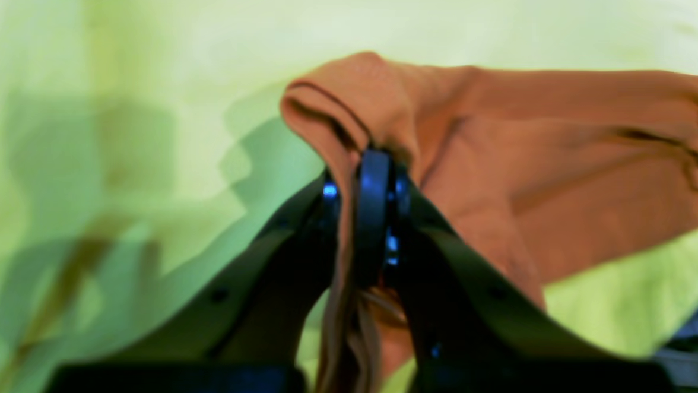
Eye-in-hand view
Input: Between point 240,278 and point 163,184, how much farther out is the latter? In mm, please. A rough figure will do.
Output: 56 mm
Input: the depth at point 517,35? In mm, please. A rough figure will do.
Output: 213 mm
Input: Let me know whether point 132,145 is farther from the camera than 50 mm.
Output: yes
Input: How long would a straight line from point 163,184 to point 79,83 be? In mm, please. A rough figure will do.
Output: 45 mm
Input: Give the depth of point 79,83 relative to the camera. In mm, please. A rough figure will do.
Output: 117 mm
